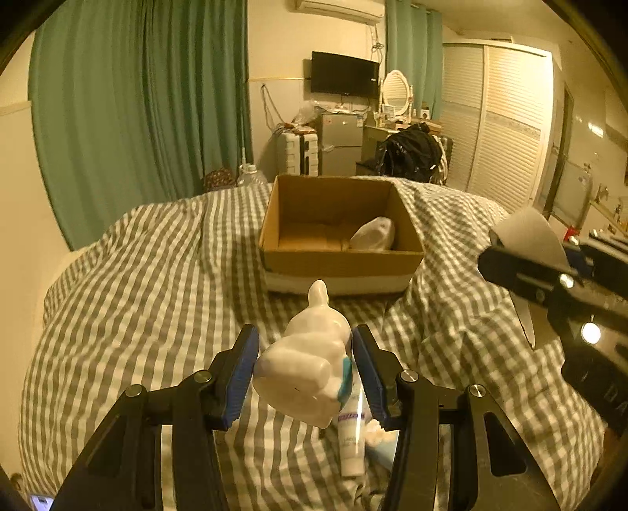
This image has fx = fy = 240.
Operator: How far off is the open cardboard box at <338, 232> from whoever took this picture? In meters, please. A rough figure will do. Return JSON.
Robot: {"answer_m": 0.46}
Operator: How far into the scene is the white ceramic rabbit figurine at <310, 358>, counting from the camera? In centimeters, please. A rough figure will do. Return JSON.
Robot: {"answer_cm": 10}
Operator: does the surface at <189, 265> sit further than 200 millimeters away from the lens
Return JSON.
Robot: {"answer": true}
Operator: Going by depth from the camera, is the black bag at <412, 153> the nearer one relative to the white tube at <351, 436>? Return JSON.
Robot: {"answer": false}
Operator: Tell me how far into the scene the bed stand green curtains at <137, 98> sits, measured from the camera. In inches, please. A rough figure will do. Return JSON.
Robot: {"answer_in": 47}
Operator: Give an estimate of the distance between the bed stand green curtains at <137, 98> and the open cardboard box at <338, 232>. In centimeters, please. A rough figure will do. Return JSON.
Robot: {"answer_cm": 202}
